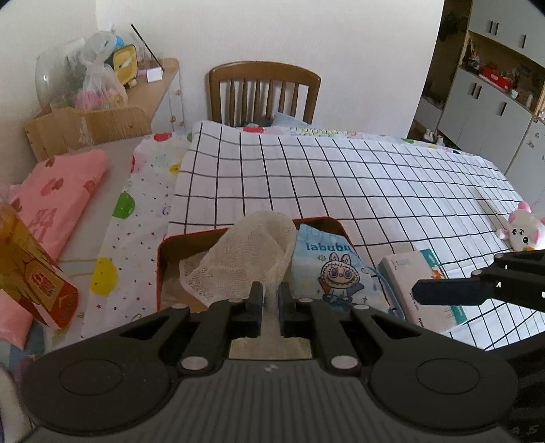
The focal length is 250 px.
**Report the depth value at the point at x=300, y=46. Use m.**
0.900 meters, roughly.

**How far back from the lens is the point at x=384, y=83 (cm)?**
Somewhere near 107.7 centimeters.

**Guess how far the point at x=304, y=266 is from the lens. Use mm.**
It's roughly 184 millimeters from the lens.

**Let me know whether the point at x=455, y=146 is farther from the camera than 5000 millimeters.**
No.

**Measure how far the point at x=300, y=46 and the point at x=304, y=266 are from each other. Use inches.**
Close to 42.9 inches.

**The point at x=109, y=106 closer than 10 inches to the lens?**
No.

